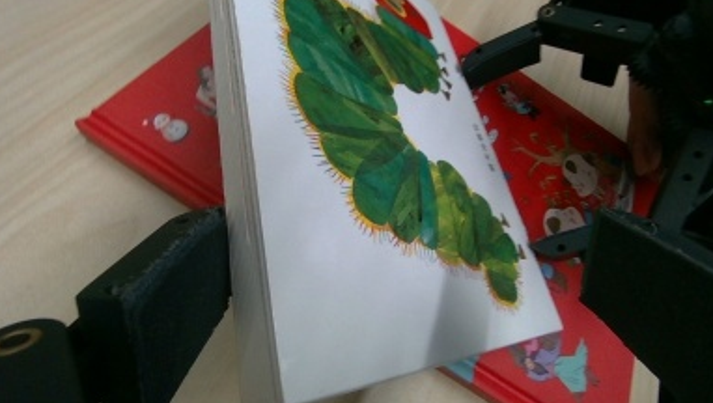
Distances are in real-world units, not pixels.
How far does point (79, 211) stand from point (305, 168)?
107mm

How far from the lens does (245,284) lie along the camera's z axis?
8.2 centimetres

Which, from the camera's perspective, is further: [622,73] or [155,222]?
[622,73]

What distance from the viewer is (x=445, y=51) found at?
0.201 m

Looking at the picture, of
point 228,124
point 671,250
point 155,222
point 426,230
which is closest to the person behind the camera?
point 671,250

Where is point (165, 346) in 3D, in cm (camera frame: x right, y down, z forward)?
(-3.2, 2.4, 6.8)

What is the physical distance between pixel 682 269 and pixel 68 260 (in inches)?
6.82

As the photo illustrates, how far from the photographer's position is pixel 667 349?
73mm

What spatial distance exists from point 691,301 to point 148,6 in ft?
0.757

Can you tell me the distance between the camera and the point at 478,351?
0.385 feet

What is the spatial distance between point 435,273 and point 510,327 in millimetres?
51

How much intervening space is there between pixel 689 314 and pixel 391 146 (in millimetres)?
85

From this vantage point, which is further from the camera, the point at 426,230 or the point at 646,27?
the point at 646,27

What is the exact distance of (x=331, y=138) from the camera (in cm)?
10.0

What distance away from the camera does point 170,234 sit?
0.254 feet

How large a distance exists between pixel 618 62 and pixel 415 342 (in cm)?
17.1

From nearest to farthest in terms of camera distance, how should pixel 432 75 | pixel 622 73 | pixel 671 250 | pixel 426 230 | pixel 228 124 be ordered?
1. pixel 671 250
2. pixel 228 124
3. pixel 426 230
4. pixel 432 75
5. pixel 622 73

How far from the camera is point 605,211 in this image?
90 millimetres

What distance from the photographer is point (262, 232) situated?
0.261 feet

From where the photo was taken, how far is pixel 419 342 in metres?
0.091

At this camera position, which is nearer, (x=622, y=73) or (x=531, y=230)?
(x=531, y=230)

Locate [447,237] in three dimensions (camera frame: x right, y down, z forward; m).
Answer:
(0.030, 0.012, 0.133)

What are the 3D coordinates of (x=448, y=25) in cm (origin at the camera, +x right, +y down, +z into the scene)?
(5.5, -10.4, 23.6)
